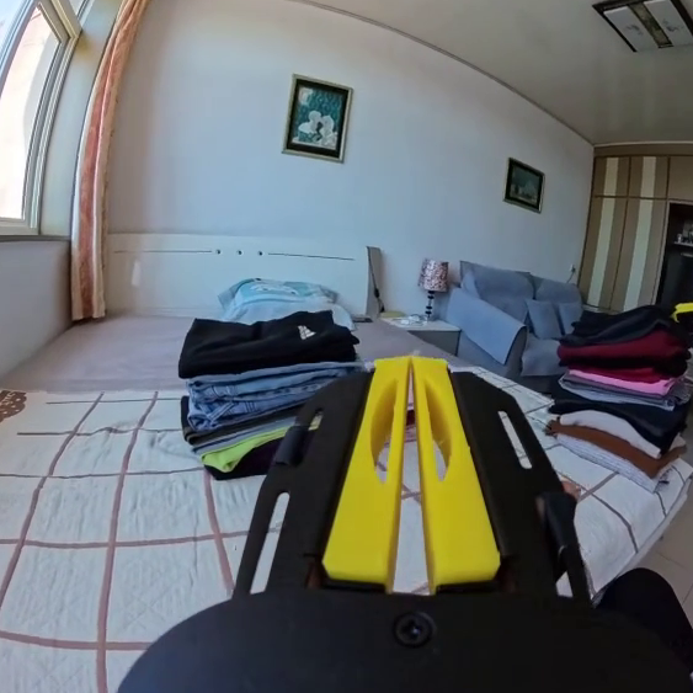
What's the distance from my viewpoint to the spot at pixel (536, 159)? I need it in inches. The camera is 133.5 inches from the spot at pixel (536, 159).
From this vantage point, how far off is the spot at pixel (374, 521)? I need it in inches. Depth: 2.7 inches.
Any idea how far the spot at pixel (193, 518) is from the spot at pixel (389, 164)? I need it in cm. That's roughly 305.7 centimetres.
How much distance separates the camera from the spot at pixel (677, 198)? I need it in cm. It's roughly 284.9 centimetres from the lens.
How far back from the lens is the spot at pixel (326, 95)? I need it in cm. Maybe 250.1 centimetres.
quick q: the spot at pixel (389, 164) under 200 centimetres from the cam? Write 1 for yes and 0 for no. 0
